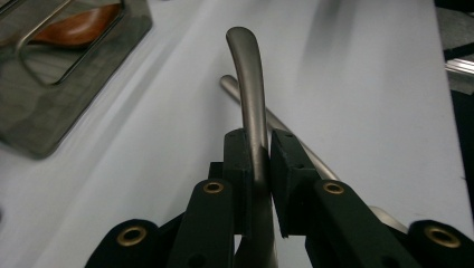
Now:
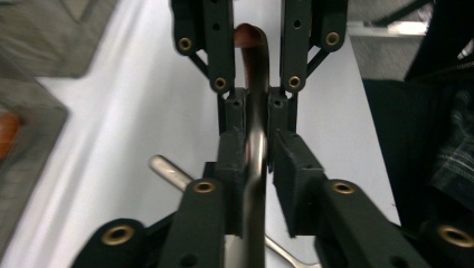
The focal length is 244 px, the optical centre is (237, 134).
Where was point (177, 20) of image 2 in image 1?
moved
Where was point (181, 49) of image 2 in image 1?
moved
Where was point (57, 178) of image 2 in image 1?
[131, 72]
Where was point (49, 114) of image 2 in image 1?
[138, 14]
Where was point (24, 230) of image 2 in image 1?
[94, 107]
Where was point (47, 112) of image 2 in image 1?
[137, 11]
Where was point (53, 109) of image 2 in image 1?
[141, 11]
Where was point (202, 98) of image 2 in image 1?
[279, 40]
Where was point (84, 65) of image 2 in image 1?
out of view
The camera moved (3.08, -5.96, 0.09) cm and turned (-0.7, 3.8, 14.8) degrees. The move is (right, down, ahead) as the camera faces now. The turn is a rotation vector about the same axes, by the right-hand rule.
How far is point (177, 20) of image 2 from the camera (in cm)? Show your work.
Match in image 1: it moved, so can't triangulate
Depth by eye ≈ 9.5 cm
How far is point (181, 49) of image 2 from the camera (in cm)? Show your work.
Match in image 1: it moved, so can't triangulate
Depth by eye ≈ 10.1 cm
